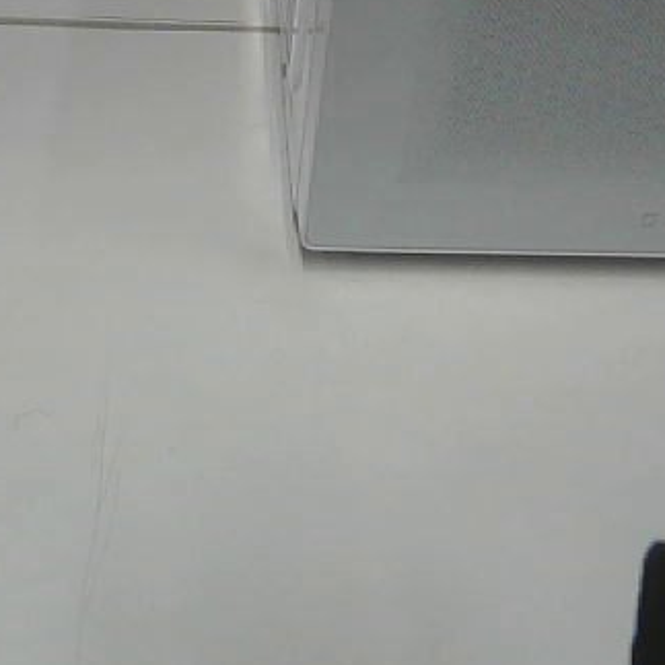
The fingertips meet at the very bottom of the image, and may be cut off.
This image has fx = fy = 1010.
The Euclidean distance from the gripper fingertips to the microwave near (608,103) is 41.1 centimeters.
